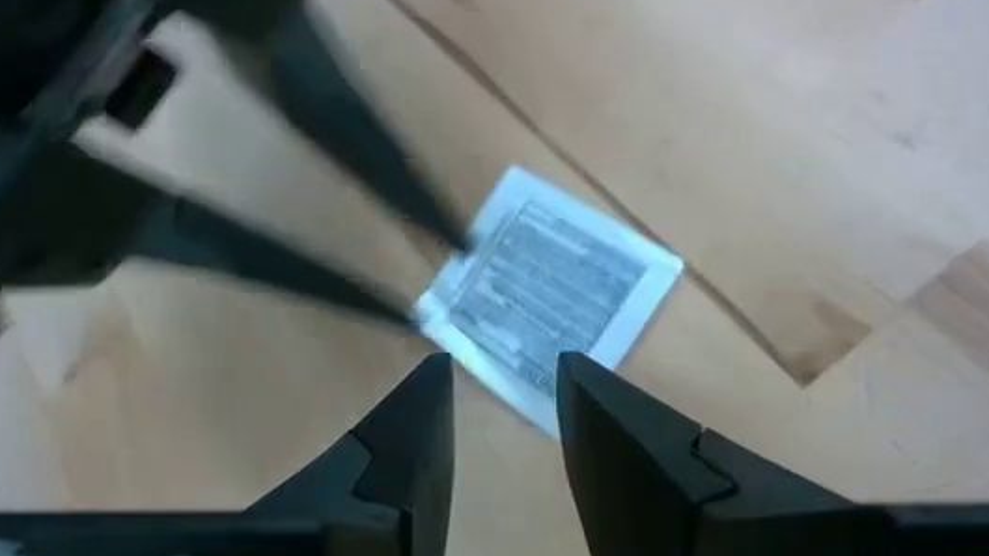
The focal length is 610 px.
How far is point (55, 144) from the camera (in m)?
0.091
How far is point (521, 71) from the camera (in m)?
0.164
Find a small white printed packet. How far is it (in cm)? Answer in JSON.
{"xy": [553, 295], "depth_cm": 14.5}
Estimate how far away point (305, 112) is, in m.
0.111
